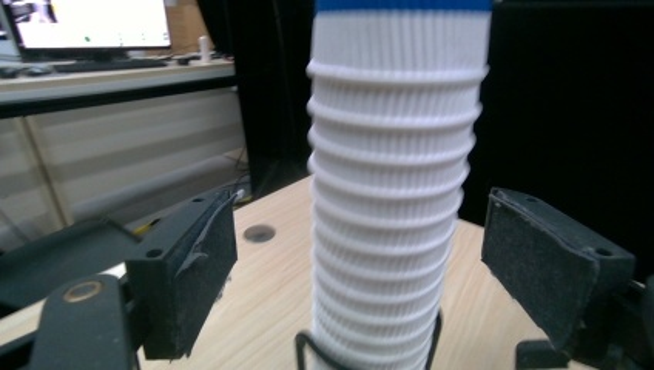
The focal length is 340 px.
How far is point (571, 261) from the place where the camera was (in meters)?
0.07

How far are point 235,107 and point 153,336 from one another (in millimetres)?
1997

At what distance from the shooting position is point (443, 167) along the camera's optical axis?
137 millimetres

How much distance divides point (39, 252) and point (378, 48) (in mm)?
1029

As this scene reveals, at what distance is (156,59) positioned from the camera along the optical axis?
1.75 metres

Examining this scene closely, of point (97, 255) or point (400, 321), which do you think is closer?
point (400, 321)

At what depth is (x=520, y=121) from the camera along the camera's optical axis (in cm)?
106.6

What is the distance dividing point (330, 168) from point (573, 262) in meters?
0.10

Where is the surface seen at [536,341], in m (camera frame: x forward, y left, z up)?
(0.260, -0.163, -0.122)

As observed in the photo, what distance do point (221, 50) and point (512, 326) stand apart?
2.09 meters

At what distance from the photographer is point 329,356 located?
19.4 cm

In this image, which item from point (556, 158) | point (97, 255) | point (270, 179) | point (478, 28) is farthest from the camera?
point (270, 179)

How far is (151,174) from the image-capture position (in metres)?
1.64

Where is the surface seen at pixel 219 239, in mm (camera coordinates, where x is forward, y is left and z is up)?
(88, 28, -14)

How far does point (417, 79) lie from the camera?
0.12 metres

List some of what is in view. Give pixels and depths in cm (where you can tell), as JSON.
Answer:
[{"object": "lit monitor", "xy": [93, 23], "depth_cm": 147.7}, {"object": "desk", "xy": [116, 76]}]

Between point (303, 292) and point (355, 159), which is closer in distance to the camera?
point (355, 159)

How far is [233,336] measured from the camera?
353 mm
